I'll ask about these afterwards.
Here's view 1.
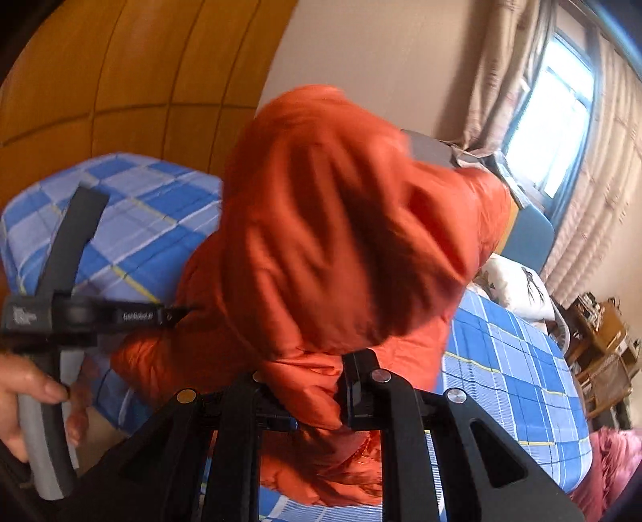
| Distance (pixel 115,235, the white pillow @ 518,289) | 125.1 cm |
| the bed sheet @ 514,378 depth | 36.9 cm |
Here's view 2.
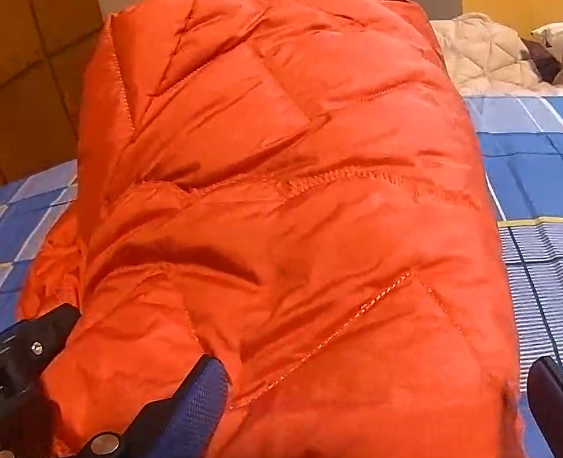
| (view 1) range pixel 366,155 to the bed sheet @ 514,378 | 55.7 cm |
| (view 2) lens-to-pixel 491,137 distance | 43.7 cm |
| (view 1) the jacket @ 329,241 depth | 8.0 cm |
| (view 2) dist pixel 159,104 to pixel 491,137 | 37.9 cm |
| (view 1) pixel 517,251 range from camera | 107.5 cm |
